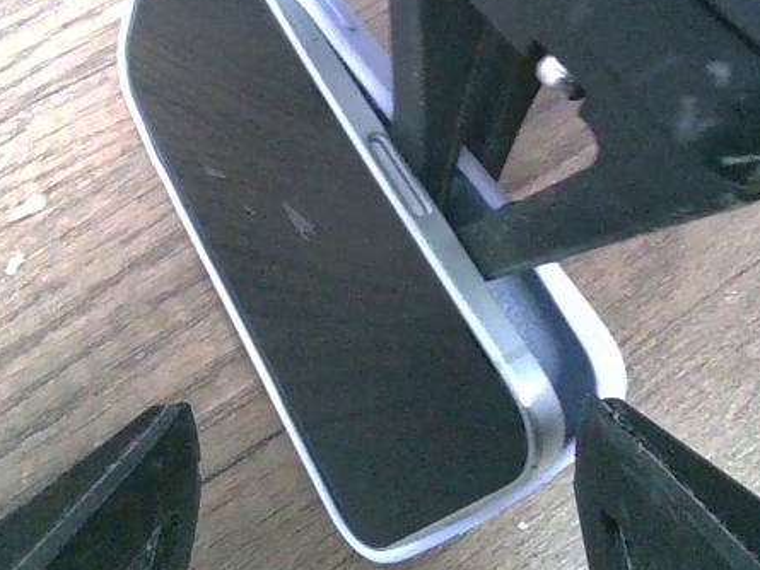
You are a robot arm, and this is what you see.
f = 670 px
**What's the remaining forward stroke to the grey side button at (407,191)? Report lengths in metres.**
Still 0.031 metres.

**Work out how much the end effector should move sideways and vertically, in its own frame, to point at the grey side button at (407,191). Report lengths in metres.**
It's 0.004 metres right and 0.025 metres up in the gripper's frame.

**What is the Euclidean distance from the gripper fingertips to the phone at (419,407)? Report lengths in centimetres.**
Around 2.3 centimetres, I'd say.

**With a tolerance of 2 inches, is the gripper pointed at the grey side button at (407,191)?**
Yes.

